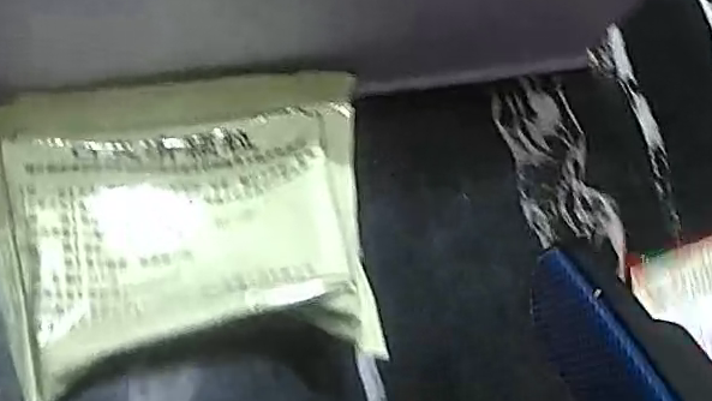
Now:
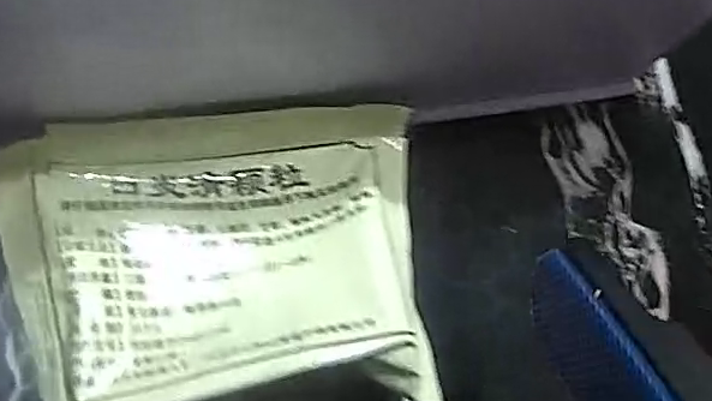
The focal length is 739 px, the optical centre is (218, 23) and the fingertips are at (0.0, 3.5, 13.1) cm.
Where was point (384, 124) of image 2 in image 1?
[331, 91]
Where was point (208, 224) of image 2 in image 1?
[162, 184]
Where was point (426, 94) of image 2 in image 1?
[376, 65]
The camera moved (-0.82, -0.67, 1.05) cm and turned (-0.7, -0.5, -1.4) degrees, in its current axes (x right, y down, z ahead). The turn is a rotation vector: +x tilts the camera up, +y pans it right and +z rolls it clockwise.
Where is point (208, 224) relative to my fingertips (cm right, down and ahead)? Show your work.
Match in image 1: (162, 184)
Lens distortion: small
Without the rotation = (162, 184) rotated by (0.7, 0.5, 1.4) degrees = (165, 173)
Parallax in y = 173 - 224 = -51 px
Pixels from centre = 173 - 23 = 150 px
Depth = (focal length · move down - pixels from centre · move ahead) / parallax = (739 · (-0.67) - 150 · 1.05) / (-51) = (-495.13 - 157.5) / (-51) = -652.63 / (-51) = 12.8 cm
Right of the camera = (x - centre x) · depth / focal length = (208 - 218) · 12.8 / 739 = -0.2 cm
Down from the camera = (y - centre y) · depth / focal length = (224 - 23) · 12.8 / 739 = 3.5 cm
From the fingertips = (right, down, depth) - fingertips = (-0.2, 3.5, 12.8) - (0.0, 3.5, 13.1) = (-0.2, 0.0, -0.3) cm
Is that point where the fingertips would close? yes
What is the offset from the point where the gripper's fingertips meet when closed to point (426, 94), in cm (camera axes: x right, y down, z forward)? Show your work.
Match in image 1: (376, 65)
Lens distortion: too large to triangulate
Depth ≈ 14.6 cm
Right of the camera ≈ 4.3 cm
Down from the camera ≈ 1.4 cm
From the fingertips = (right, down, depth) - fingertips = (4.3, 1.4, 14.6) - (0.0, 3.5, 13.1) = (4.3, -2.1, 1.5) cm
Is that point where the fingertips would close? no
